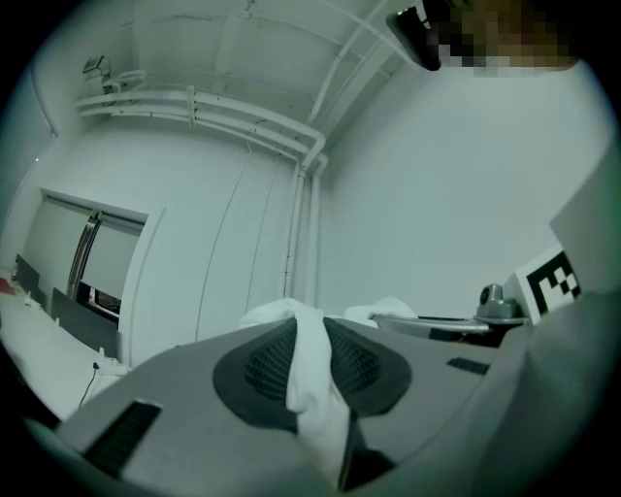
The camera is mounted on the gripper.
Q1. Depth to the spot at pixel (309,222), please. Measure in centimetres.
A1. I'd estimate 134.5 centimetres.

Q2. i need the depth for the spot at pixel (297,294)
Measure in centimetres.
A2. 108.4 centimetres or so.

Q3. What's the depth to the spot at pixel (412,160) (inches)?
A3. Close to 29.7 inches.

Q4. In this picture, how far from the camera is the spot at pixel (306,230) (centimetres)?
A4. The spot at pixel (306,230) sits about 130.7 centimetres away.

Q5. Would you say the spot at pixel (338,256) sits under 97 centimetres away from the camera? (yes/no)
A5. no

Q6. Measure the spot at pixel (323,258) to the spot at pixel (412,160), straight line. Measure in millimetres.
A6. I'd say 1014 millimetres.

